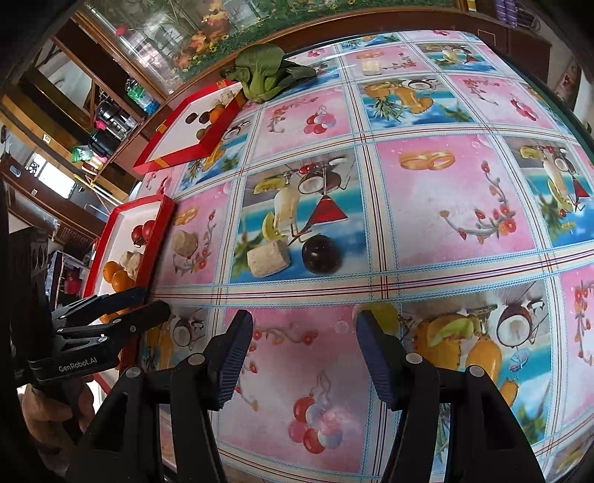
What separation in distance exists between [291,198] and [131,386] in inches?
7.57

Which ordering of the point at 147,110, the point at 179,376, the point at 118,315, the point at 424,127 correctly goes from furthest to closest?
1. the point at 147,110
2. the point at 424,127
3. the point at 118,315
4. the point at 179,376

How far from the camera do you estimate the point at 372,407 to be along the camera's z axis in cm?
12.1

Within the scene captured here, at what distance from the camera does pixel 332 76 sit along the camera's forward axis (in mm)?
285

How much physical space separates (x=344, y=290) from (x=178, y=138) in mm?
477

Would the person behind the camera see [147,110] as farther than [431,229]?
Yes

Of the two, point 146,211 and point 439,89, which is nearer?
point 439,89

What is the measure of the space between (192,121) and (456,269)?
1.771ft

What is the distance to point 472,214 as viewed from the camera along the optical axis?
0.140m

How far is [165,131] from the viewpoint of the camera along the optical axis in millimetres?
442

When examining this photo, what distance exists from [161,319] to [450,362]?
0.213 metres

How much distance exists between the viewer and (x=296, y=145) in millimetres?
239

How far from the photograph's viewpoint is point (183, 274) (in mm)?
235

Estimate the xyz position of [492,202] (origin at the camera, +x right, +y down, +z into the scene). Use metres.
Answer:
(0.154, -0.043, 0.135)

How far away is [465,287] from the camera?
126mm

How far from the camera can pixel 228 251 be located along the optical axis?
218mm

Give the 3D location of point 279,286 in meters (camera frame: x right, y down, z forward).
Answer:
(-0.019, 0.024, 0.182)

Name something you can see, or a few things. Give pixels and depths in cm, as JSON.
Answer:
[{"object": "yellow-green fruit", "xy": [382, 314], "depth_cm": 14.4}, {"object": "pale block", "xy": [267, 258], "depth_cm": 16.8}, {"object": "dark round fruit", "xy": [320, 255], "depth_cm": 15.2}]
